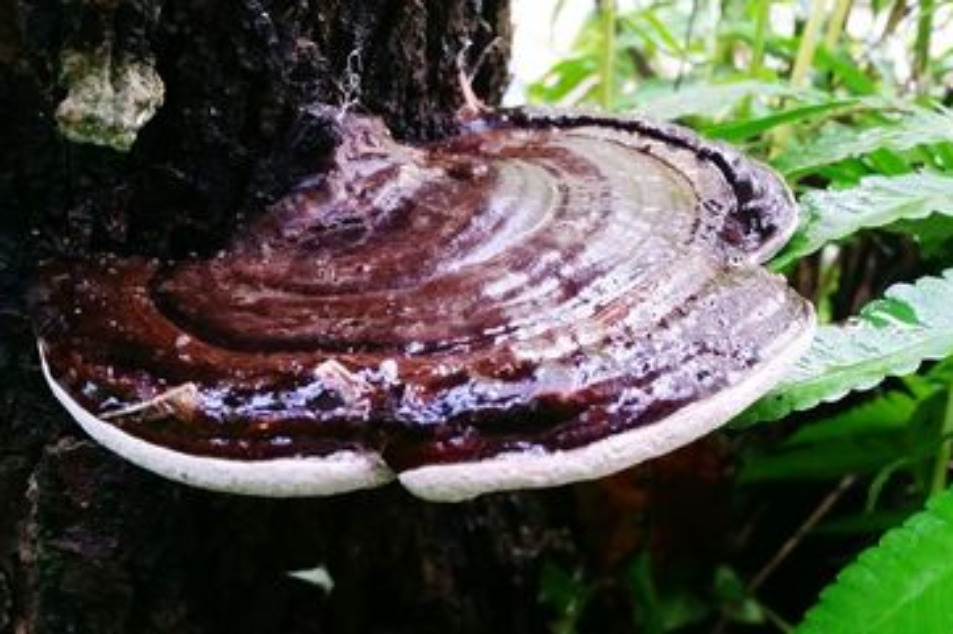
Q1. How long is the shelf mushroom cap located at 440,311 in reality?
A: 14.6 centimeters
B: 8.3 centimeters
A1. A

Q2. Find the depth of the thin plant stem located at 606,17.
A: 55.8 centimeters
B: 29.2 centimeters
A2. A

